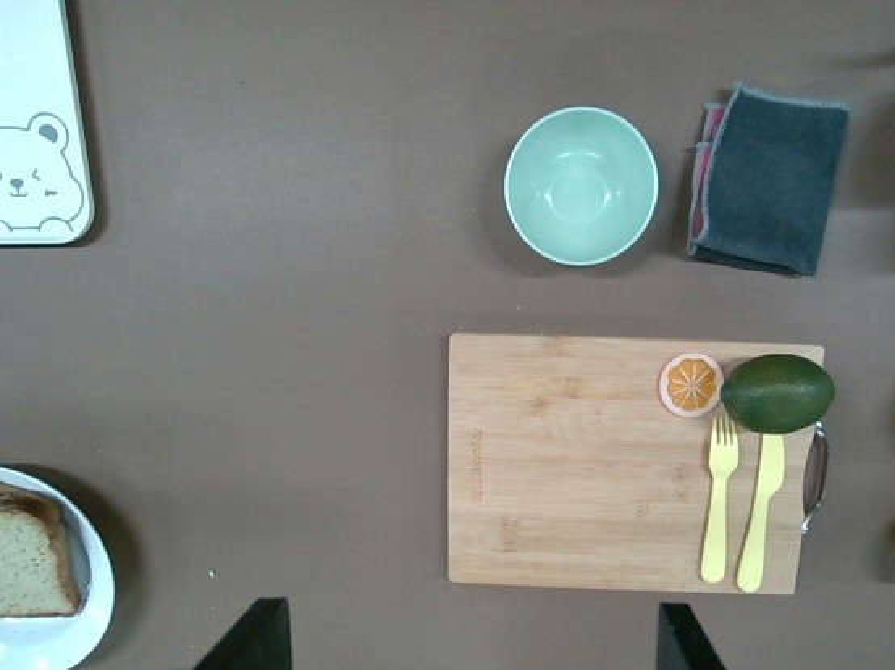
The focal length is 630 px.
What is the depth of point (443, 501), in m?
0.594
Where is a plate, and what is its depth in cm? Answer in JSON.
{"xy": [49, 646], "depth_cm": 61.5}
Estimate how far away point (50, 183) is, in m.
0.548
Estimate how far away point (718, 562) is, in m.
0.575
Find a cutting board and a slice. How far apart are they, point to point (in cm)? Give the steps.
Cutting board: pixel (579, 483), depth ≈ 57.1 cm
Slice: pixel (690, 380), depth ≈ 54.5 cm
Gap across the image ≈ 13.3 cm
Depth gap = 57.1 − 54.5 = 2.6 cm
Total distance = √(gap across the image² + depth gap²) = √(13.3² + 2.6²) = 13.6 cm
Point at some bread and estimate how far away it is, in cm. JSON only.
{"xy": [37, 582], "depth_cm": 57.4}
